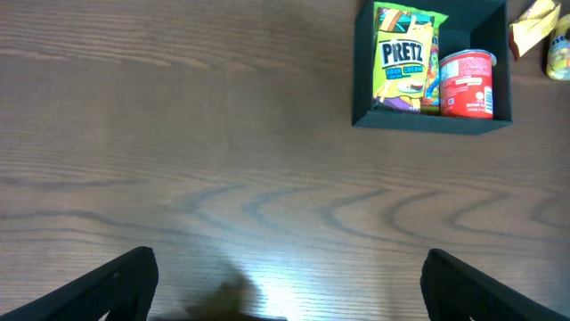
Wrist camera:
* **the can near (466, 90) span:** 9.6 centimetres
